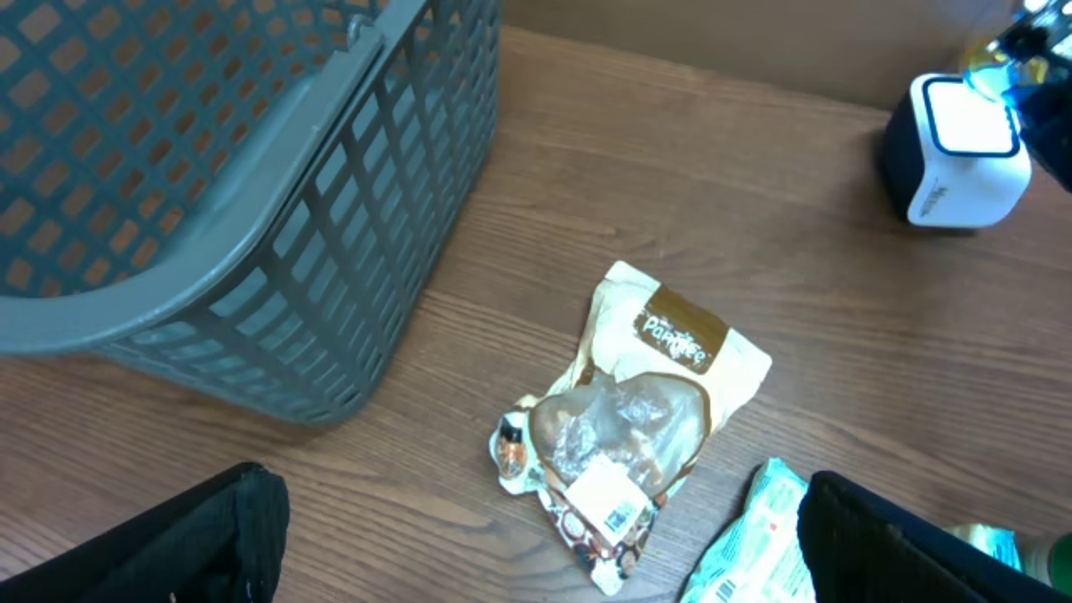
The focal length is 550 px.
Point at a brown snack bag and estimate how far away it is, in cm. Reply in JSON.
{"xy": [593, 444], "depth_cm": 38.9}
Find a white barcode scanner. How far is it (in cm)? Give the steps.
Pixel: (955, 151)
Endpoints: (953, 226), (960, 77)
Apparent size = √((960 - 953)² + (226 - 77)²) = 149 px
Real size ≈ 13.4 cm
Depth = focal length × real size / apparent size = 550 × 13.4 / 149 = 49.5 cm
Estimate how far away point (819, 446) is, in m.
0.423
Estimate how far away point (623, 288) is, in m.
0.462
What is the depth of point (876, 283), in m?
0.492
